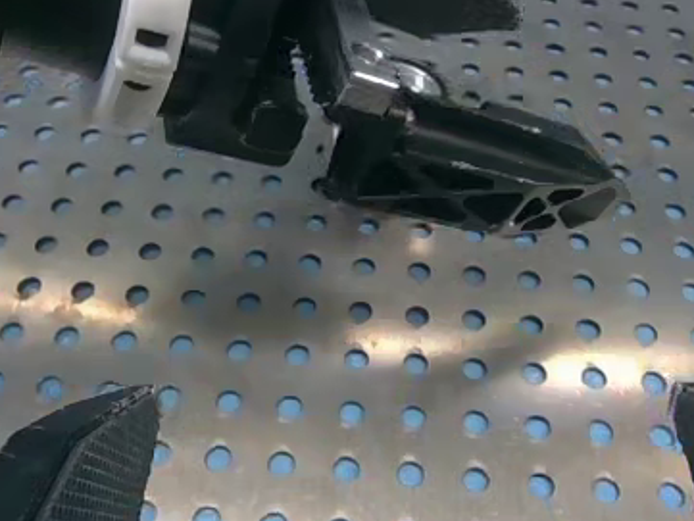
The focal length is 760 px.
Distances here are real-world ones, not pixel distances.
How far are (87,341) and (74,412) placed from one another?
0.126 m

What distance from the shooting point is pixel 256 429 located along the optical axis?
7.55 inches

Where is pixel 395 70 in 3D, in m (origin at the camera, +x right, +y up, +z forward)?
(0.009, 0.037, 0.151)

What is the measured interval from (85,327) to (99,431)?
0.444 ft

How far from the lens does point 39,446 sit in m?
0.076

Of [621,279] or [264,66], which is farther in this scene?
[621,279]

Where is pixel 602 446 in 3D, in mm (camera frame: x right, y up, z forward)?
(66, -48, 194)

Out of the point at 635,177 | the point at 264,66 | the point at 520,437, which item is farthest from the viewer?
the point at 635,177

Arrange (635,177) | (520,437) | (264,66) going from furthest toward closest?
1. (635,177)
2. (520,437)
3. (264,66)

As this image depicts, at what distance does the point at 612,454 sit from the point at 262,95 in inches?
4.89

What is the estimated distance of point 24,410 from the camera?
0.192m

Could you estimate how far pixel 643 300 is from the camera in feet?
0.733

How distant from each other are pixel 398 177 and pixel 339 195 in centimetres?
1.5

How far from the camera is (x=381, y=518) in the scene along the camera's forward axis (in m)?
0.179

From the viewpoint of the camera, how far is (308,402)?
0.647ft

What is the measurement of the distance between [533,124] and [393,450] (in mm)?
87

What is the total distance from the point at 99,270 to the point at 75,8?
97 mm

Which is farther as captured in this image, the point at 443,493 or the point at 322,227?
the point at 322,227

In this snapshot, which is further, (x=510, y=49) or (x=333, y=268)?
(x=510, y=49)

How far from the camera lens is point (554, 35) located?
305 millimetres

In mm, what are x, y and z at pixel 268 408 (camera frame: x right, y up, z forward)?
(-21, -39, 196)

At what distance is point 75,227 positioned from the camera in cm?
23.1

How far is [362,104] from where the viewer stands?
0.489 feet
